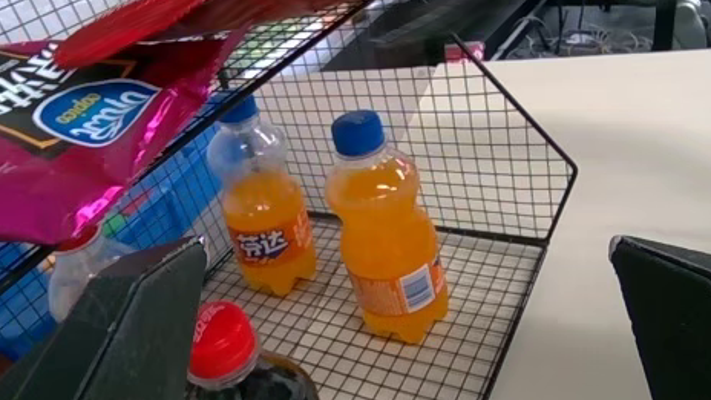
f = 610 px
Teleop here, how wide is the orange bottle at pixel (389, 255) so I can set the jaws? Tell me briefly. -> Just about 5.5cm.
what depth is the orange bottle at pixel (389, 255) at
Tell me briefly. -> About 35.2cm from the camera.
